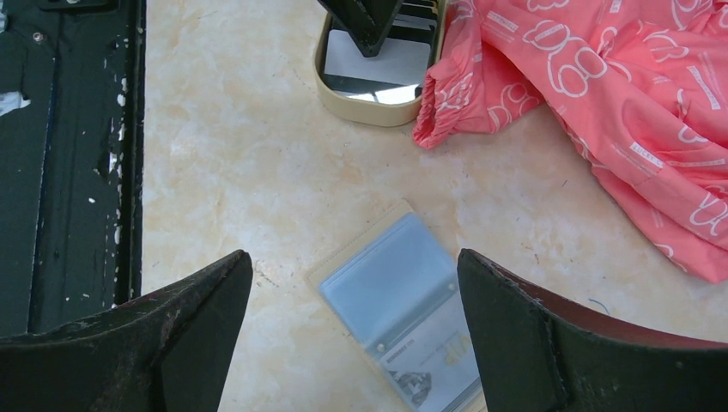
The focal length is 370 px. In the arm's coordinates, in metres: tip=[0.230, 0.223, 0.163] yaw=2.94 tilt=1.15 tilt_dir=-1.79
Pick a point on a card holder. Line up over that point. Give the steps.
Card holder: at (403, 299)
Where the gripper would land: (349, 286)
Offset right in the picture ≈ 0.042 m
Offset up in the picture ≈ -0.009 m
Picture right, in the arm's axes = (cos(yaw), sin(yaw)) = (cos(2.94), sin(2.94)) = (-0.980, 0.200)
Picture up, in the arm's axes = (-sin(yaw), cos(yaw)) = (-0.200, -0.980)
Move = offset right * picture right + offset up * picture up = 0.042 * (-0.980, 0.200) + (-0.009) * (-0.200, -0.980) = (-0.039, 0.017) m
Target = tip + move = (0.230, 0.223) + (-0.039, 0.017) = (0.191, 0.240) m
Distance to move = sqrt((-0.039)^2 + 0.017^2) = 0.043 m
Lined up before moving (within 0.02 m)? 0.043 >= 0.02, so no
